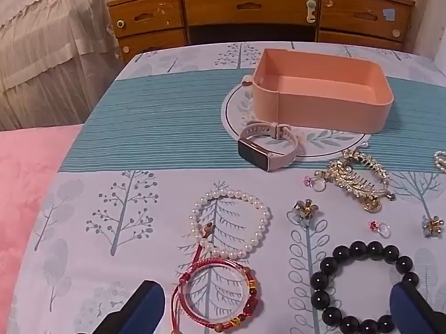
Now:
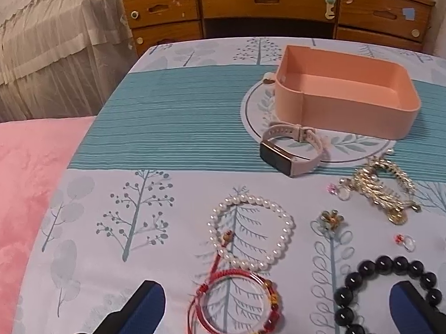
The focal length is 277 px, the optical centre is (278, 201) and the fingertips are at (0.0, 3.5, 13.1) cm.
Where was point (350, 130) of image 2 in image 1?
[325, 126]
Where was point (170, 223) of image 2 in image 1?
[155, 218]
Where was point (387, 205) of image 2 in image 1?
[361, 195]
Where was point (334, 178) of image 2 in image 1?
[309, 171]
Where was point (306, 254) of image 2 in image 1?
[283, 242]
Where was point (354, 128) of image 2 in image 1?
[330, 124]
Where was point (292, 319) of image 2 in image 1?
[271, 304]
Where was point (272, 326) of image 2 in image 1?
[251, 310]
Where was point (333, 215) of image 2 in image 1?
[307, 204]
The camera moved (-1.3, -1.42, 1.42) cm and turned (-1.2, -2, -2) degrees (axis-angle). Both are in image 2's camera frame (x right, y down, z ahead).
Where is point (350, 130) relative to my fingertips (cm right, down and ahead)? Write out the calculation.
Match in image 1: (325, 126)
Lens distortion: too large to triangulate
Depth by eye ≈ 33.9 cm
Right of the camera ≈ 9.3 cm
Down from the camera ≈ -9.1 cm
Offset = (right, down, depth) − fingertips = (9.3, -9.1, 33.9) − (0.0, 3.5, 13.1) = (9.3, -12.6, 20.8) cm
Is that point where the fingertips would close? no
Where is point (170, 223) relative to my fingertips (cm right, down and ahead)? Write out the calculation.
Match in image 1: (155, 218)
Lens distortion: large, but it has little effect on this depth
With the camera's turn undone = (155, 218) rotated by (1.2, 2, 2) degrees = (166, 208)
Shift in y = 208 − 223 = -15 px
Pixels from centre = 208 − 201 = 7 px
Depth = (focal length × move down − pixels from centre × move ahead) / shift = (277 × (-1.42) − 7 × 1.42) / (-15) = (-393.34 − 9.94) / (-15) = -403.28 / (-15) = 26.9 cm
Right of the camera ≈ -11.1 cm
Down from the camera ≈ 2.3 cm
Offset = (right, down, depth) − fingertips = (-11.1, 2.3, 26.9) − (0.0, 3.5, 13.1) = (-11.1, -1.2, 13.8) cm
Is that point where the fingertips would close? no
